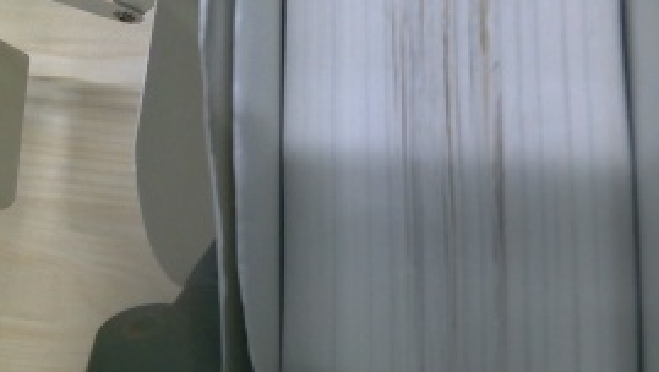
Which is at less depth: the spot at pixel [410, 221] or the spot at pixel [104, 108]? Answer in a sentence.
The spot at pixel [410, 221] is nearer.
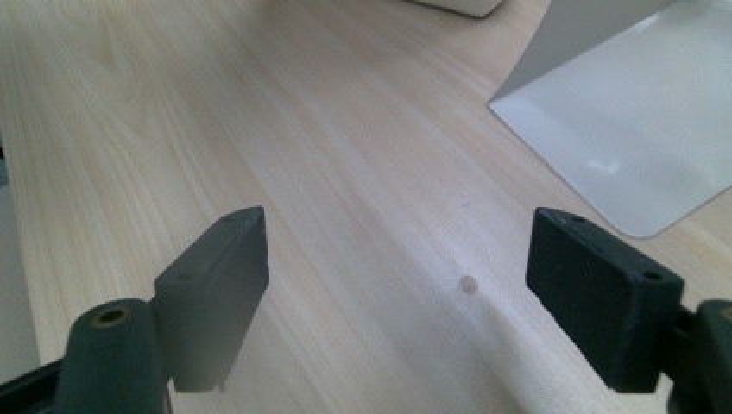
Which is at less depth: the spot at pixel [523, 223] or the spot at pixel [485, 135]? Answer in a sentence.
The spot at pixel [523, 223] is nearer.
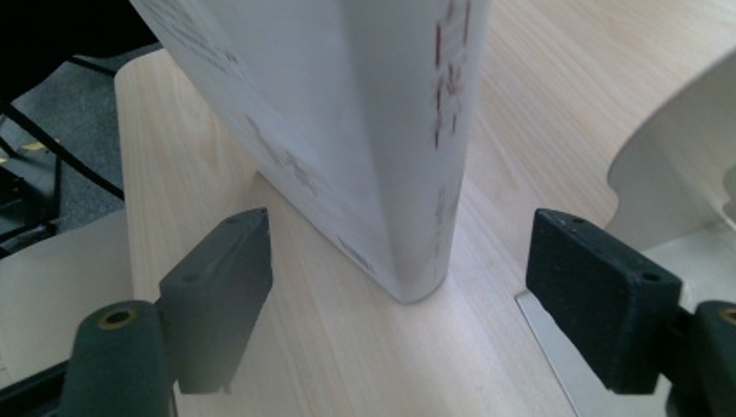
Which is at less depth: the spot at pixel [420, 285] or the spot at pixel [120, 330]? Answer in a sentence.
The spot at pixel [120, 330] is nearer.
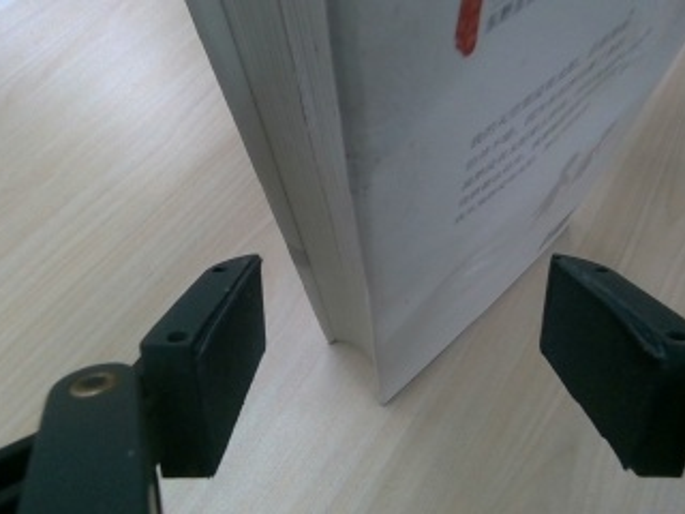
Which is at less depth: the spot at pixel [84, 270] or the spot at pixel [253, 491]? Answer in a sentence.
The spot at pixel [253, 491] is nearer.
